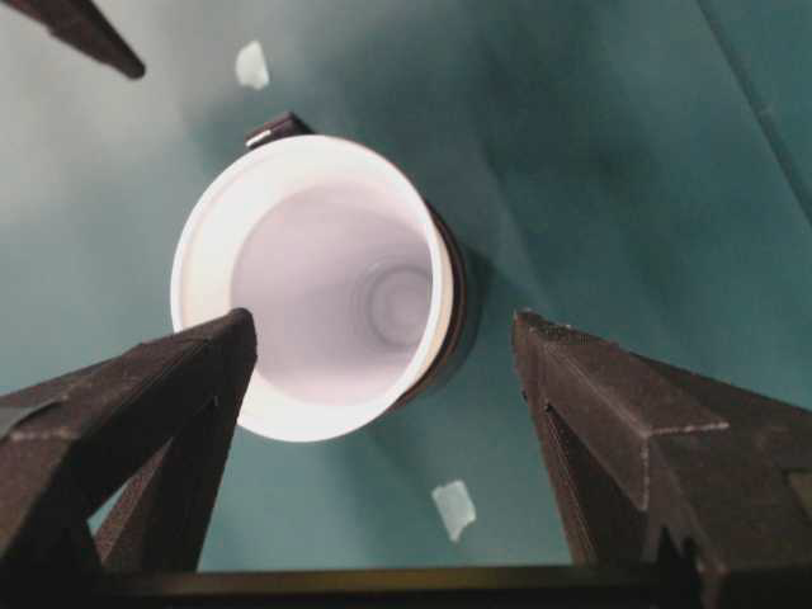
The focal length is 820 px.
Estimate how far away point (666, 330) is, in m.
0.280
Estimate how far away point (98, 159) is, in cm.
32.2
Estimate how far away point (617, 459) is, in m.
0.097
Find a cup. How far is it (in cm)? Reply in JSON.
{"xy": [317, 284], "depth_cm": 26.7}
